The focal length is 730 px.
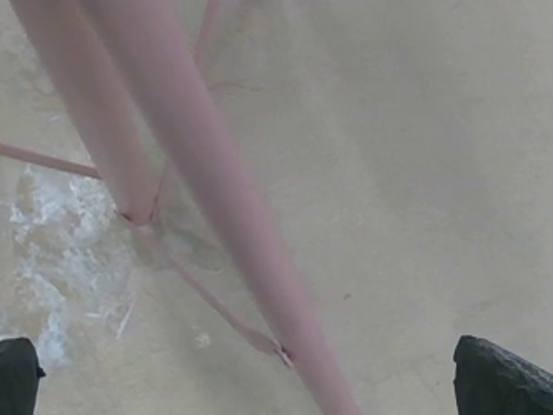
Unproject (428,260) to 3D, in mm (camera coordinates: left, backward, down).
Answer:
(-79, -381, 28)

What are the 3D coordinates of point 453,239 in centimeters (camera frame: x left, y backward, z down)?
(-9.3, -38.5, 1.7)

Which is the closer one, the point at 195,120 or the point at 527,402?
the point at 527,402

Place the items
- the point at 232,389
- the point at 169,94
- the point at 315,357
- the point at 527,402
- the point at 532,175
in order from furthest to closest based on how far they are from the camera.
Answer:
the point at 532,175, the point at 232,389, the point at 315,357, the point at 169,94, the point at 527,402

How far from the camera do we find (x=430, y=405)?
363mm

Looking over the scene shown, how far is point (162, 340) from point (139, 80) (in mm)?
243

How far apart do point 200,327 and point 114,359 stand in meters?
0.046

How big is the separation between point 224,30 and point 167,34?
0.911ft

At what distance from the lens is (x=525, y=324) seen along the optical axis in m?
0.377

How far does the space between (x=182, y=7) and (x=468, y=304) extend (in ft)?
0.727

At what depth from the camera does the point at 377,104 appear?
1.313 feet

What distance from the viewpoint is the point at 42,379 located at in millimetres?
354

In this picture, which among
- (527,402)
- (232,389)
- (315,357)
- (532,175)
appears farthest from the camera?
(532,175)

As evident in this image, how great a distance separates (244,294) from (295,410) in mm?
64

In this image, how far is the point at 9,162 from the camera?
37.5 cm

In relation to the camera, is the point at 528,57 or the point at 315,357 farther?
the point at 528,57

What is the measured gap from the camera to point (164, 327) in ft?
1.183

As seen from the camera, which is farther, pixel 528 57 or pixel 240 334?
pixel 528 57

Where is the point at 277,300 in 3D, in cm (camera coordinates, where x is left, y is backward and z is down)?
(0.0, -19.6, 2.5)

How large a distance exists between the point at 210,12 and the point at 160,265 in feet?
0.460

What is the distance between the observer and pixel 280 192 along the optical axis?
1.257 feet

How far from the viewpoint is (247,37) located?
15.87 inches

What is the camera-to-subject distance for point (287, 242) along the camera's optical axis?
1.237ft
